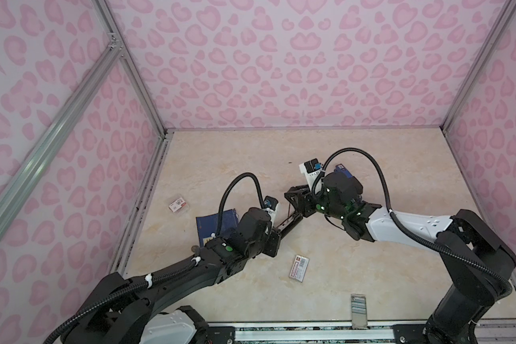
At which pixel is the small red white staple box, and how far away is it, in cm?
(178, 204), 97.2 cm
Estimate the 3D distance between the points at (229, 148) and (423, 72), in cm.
77.5
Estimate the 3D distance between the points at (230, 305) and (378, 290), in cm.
41.2
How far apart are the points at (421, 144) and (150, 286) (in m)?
1.079
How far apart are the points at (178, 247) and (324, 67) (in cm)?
76.6
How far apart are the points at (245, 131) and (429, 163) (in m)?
0.734
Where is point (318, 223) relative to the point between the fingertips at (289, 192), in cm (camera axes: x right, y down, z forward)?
9.6, 11.4, 9.7
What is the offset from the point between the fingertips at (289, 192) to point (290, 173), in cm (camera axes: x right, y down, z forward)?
0.5, -4.2, 21.8
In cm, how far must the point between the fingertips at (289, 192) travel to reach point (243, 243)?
25.4
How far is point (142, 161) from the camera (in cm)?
113.0
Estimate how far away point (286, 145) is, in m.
1.177
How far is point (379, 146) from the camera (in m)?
1.185
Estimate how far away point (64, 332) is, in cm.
43.0
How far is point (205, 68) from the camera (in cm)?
104.9
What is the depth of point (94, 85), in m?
0.794
